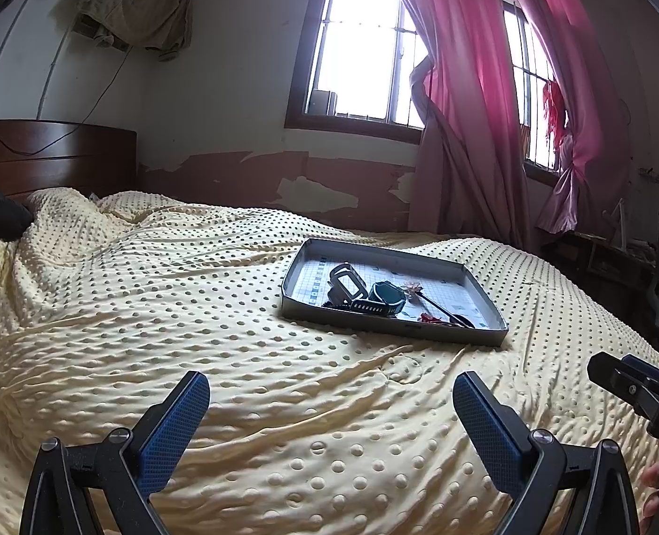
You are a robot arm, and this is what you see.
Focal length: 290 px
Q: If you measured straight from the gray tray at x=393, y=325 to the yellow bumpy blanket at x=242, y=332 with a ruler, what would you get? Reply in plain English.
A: Around 193mm, point to point.
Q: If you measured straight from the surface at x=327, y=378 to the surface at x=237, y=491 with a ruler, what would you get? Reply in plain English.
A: Around 141mm, point to point.
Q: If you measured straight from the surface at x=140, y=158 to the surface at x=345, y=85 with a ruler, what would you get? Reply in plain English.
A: Around 1180mm, point to point.
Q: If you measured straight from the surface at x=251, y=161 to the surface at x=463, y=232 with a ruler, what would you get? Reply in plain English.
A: Around 1058mm, point to point.
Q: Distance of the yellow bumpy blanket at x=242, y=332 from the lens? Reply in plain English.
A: About 304mm from the camera.
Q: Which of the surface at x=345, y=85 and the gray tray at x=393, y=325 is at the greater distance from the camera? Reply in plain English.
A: The surface at x=345, y=85 is more distant.
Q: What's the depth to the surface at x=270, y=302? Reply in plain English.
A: Estimated at 416mm.
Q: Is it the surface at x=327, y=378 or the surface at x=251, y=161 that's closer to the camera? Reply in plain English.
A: The surface at x=327, y=378 is closer.
